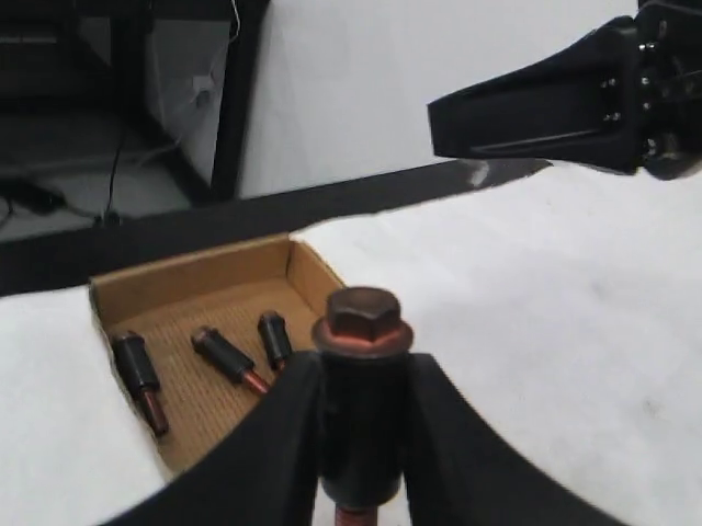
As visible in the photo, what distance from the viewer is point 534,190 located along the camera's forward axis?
2.285ft

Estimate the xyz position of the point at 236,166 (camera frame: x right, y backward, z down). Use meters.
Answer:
(-0.339, -1.589, -0.215)

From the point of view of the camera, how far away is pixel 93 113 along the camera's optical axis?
6.721ft

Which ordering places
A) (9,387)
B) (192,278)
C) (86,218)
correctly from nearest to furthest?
(9,387)
(192,278)
(86,218)

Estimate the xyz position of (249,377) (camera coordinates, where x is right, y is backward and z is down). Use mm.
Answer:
(-67, -353, 90)

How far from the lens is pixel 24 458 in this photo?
29.1cm

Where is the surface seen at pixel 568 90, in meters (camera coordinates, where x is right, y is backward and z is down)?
(0.079, -0.198, -0.054)

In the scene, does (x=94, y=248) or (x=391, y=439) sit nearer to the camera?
(x=391, y=439)

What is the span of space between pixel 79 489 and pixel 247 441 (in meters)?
0.26

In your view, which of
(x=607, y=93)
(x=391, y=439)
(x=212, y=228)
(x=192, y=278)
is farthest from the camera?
(x=212, y=228)

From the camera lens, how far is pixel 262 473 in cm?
7.2

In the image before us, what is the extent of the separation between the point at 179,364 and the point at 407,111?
76.2cm

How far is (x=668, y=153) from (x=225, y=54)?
4.555 ft

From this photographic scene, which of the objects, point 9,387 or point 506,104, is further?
point 9,387

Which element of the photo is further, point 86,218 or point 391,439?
point 86,218

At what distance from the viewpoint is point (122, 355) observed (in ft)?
1.11

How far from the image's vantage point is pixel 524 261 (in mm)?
559

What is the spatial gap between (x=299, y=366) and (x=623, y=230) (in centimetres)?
64.8

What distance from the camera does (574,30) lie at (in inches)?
28.60

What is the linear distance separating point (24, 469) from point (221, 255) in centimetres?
17.7

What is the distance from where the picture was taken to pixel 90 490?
0.29m

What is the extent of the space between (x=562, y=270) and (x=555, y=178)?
223 millimetres

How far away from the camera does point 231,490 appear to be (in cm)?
6.7
